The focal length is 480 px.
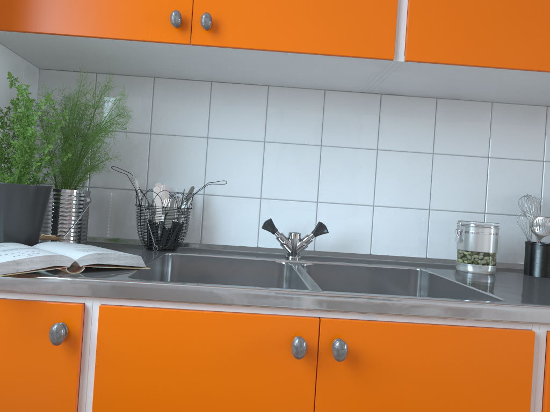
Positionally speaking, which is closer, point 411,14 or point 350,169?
point 411,14

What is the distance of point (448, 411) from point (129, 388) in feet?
1.96

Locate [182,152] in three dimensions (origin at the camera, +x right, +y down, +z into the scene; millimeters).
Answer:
(-254, -157, 1554)

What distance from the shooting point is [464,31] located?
1218 mm

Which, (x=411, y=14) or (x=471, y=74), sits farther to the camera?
(x=471, y=74)

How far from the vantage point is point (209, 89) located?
5.11 ft

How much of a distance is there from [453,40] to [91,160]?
3.48ft

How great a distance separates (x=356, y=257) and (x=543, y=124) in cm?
77

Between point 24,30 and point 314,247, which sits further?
point 314,247

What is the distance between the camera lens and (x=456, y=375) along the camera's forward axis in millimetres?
898

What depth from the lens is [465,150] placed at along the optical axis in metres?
1.58

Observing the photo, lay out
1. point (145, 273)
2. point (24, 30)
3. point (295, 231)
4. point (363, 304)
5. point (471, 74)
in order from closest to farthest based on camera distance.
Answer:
point (363, 304) < point (145, 273) < point (24, 30) < point (471, 74) < point (295, 231)

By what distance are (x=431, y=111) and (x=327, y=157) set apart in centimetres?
38

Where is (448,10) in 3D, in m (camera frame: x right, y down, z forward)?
(0.48, -0.49, 1.22)

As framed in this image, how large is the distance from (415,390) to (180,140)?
1021 millimetres

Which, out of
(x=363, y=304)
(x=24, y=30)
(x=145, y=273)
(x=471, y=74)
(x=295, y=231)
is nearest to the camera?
(x=363, y=304)

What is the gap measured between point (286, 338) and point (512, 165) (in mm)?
1119

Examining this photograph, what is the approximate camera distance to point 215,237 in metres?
1.56

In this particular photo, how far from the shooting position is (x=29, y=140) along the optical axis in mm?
1100

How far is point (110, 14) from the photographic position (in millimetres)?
1191

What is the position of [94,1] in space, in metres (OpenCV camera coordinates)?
(-0.41, -0.50, 1.19)

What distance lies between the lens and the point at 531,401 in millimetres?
915

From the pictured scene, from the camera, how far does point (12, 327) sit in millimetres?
875
